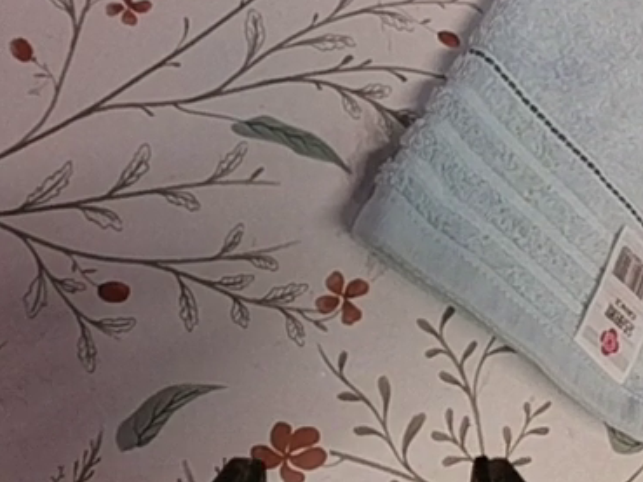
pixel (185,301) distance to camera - 15.3cm.
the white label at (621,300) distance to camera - 19.0cm.
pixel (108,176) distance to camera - 15.0cm.
